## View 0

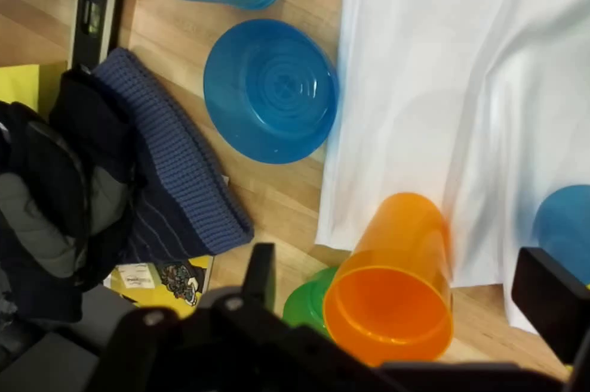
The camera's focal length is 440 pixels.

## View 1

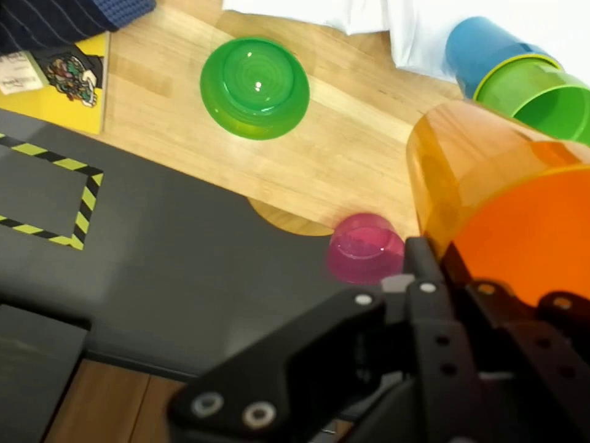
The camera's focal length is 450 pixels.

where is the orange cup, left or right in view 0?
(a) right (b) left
a
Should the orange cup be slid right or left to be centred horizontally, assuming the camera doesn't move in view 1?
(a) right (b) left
b
